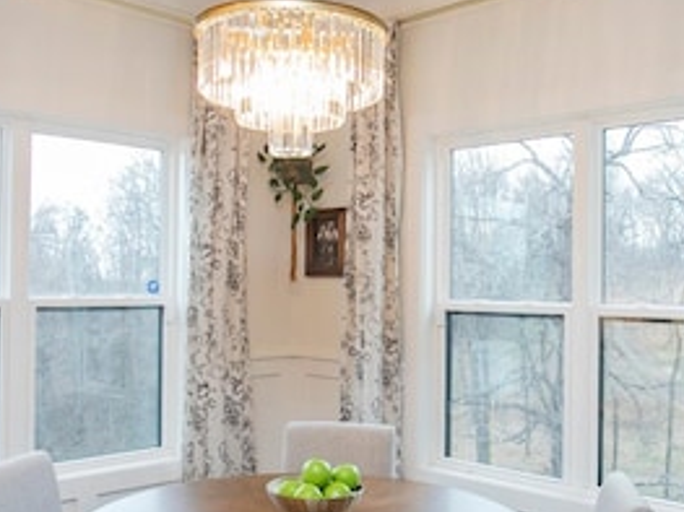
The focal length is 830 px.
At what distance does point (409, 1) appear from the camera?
3.76m

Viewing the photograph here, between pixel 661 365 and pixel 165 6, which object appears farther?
pixel 165 6

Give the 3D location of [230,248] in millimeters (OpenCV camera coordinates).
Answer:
(-515, -35, 3865)

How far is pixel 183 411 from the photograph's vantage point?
3759 mm

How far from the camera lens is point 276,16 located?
209 cm

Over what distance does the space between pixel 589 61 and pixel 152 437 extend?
8.20 feet

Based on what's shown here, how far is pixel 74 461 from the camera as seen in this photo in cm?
356

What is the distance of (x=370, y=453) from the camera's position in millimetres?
2919

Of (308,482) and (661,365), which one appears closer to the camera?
(308,482)

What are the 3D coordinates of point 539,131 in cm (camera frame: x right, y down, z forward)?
(81, -51, 336)

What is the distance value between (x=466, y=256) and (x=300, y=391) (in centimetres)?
119

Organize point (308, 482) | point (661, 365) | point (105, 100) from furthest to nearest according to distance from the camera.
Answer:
point (105, 100), point (661, 365), point (308, 482)

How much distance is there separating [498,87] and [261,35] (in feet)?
5.19

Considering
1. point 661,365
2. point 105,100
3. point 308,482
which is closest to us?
point 308,482

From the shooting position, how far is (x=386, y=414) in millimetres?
3634

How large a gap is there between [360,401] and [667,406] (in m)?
1.33

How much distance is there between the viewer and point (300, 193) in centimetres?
419

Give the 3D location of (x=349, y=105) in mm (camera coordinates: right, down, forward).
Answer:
(25, -421, 2315)

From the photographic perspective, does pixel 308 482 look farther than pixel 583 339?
No

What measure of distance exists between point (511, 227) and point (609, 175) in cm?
49

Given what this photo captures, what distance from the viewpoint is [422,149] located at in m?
3.72

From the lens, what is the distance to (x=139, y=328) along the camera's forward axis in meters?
3.80

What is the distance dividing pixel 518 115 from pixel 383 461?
1492 millimetres
